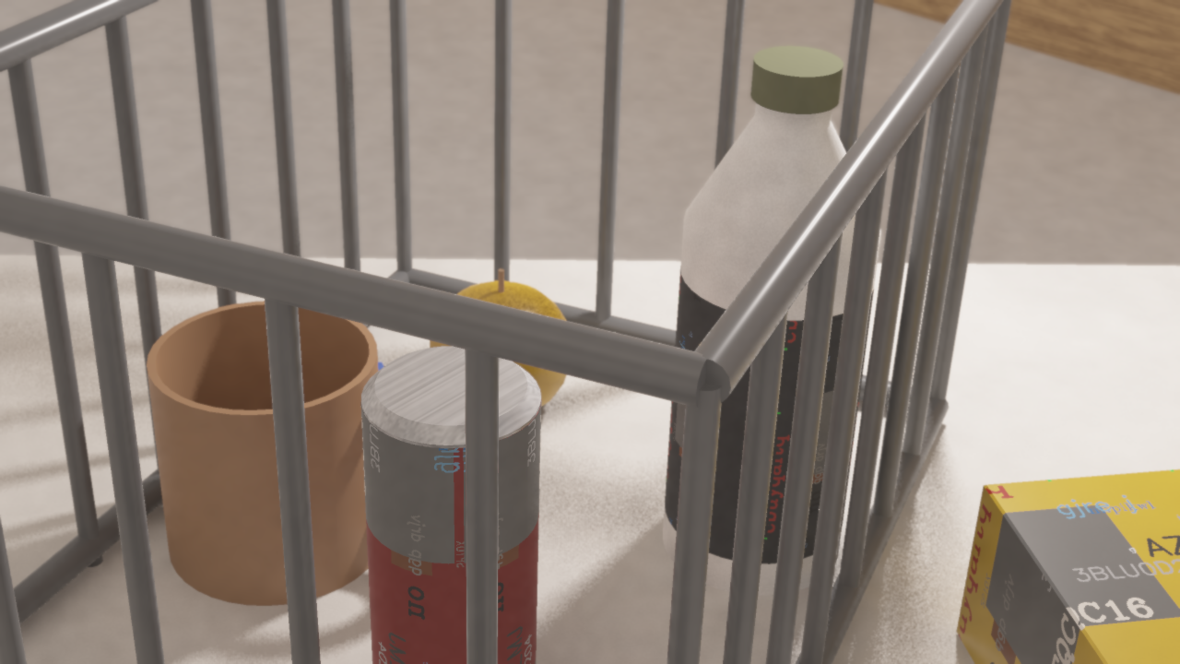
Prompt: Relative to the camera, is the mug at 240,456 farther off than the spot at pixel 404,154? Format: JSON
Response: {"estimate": false}

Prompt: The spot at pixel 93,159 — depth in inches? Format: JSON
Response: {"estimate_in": 98.6}

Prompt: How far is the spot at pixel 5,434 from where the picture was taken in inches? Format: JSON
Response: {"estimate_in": 27.0}

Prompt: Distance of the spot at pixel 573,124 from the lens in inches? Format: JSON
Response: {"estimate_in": 106.0}

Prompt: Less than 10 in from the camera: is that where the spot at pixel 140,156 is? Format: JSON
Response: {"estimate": false}

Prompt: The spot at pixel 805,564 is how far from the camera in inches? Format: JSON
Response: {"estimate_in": 23.9}

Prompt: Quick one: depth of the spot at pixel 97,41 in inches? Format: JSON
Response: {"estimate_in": 116.7}

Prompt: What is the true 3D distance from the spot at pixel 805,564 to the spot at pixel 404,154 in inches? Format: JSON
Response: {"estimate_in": 11.4}

